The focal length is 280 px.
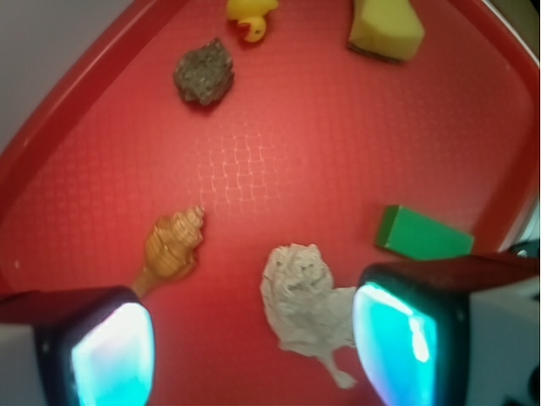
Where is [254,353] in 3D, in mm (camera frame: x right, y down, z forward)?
(-2, 99, 185)

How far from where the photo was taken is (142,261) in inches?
7.19

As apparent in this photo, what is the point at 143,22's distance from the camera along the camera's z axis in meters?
0.179

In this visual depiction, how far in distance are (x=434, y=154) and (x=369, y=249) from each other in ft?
0.285

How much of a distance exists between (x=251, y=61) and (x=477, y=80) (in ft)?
0.589

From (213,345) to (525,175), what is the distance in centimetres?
26.9

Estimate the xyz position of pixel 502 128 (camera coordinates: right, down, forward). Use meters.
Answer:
(0.196, -0.063, 0.205)

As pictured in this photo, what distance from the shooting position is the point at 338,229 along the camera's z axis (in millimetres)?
192

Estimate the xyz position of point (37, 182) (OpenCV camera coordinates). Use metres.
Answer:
(-0.149, -0.017, 0.180)

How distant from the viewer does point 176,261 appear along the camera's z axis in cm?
15.8

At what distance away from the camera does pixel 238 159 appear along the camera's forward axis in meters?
0.189

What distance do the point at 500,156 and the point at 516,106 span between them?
5.0 cm

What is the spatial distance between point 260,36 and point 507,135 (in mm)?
208

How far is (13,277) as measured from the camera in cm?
17.7

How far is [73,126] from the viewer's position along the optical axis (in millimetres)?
182

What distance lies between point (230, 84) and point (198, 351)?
180mm

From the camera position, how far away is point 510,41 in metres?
0.201

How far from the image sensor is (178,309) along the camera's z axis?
0.183 m
